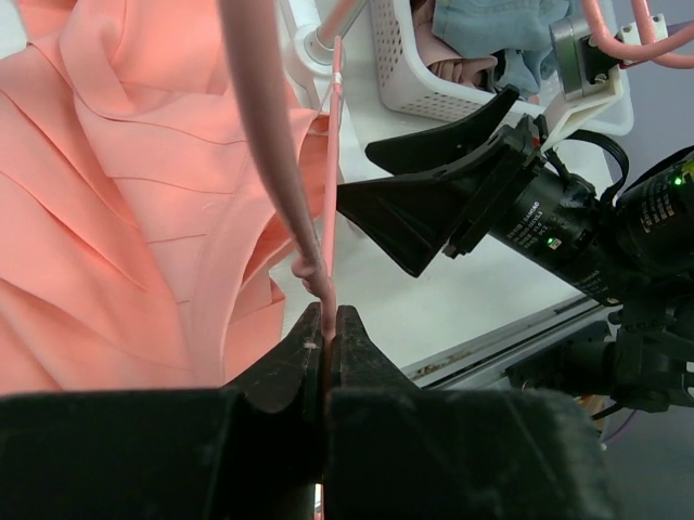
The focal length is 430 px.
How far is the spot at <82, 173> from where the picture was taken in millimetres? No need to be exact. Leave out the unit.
289

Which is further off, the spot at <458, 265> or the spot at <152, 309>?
spot at <458, 265>

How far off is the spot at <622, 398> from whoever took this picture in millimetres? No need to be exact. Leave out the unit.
436

